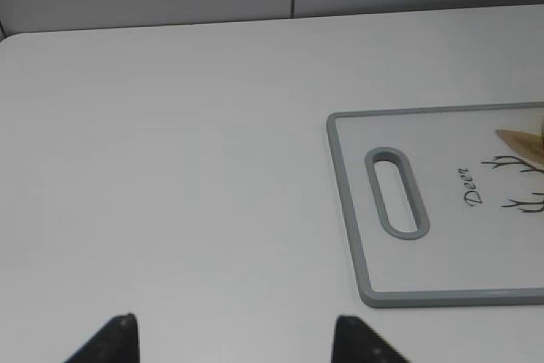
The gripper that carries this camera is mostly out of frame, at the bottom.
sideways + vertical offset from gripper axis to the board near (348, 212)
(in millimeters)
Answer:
right 104 millimeters / down 73 millimeters
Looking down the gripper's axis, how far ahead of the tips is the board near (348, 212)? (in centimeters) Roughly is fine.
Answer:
31 centimeters
